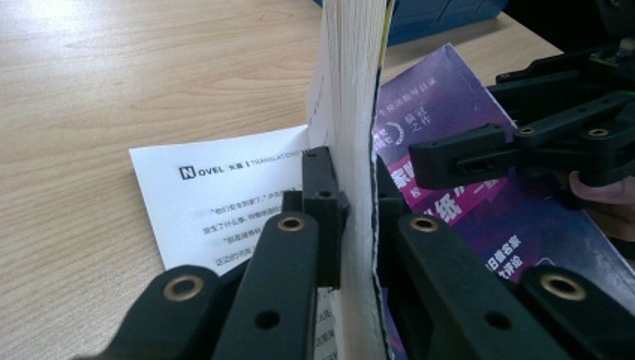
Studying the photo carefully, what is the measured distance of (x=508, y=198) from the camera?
0.520 feet

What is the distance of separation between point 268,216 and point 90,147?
0.274 feet

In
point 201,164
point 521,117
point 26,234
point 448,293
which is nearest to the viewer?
point 448,293

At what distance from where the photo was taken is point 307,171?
0.330ft

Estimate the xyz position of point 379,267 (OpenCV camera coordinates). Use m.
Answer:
(0.016, 0.023, 0.086)

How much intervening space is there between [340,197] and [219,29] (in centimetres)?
18.3

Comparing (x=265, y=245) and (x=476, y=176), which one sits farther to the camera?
(x=476, y=176)

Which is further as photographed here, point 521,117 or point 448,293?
point 521,117

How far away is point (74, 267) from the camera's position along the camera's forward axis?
0.11 m

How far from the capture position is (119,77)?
0.17 meters

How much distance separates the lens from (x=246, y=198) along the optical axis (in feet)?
0.49

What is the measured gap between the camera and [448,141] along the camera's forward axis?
13.8cm

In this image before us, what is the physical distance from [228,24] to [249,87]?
6.6cm

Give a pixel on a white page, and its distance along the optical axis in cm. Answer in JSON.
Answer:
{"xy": [216, 195], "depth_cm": 14.5}

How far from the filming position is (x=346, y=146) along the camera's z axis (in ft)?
0.30

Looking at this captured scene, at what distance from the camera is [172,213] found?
134mm

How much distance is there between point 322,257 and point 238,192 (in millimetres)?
75

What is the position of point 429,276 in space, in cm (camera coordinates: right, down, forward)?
(2.1, 1.8, 6.0)
